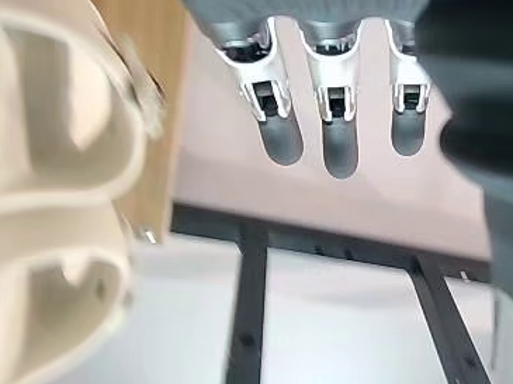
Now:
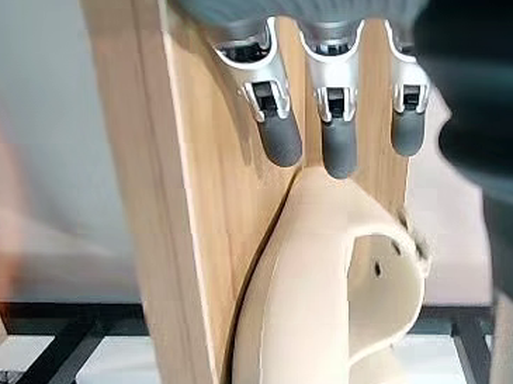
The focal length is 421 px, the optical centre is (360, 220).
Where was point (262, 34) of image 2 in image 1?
on the gripper
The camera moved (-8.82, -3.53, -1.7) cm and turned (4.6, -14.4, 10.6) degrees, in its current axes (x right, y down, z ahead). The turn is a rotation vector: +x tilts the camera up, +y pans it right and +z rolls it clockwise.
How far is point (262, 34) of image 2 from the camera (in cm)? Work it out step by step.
In image 1: it moves with the camera, so can't triangulate
Depth by eye ~ 8.3 cm
